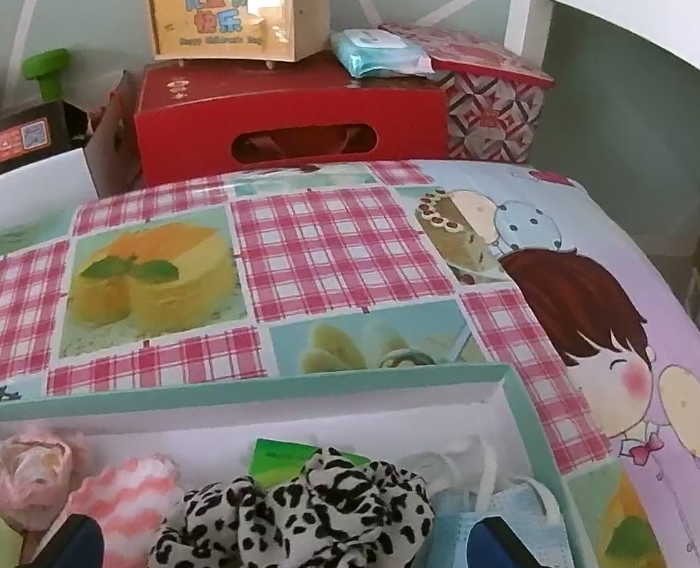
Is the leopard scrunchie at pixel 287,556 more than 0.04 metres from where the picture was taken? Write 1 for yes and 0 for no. 1
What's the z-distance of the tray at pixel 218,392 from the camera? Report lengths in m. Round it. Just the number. 0.17
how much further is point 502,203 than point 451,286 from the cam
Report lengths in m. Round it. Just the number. 0.08
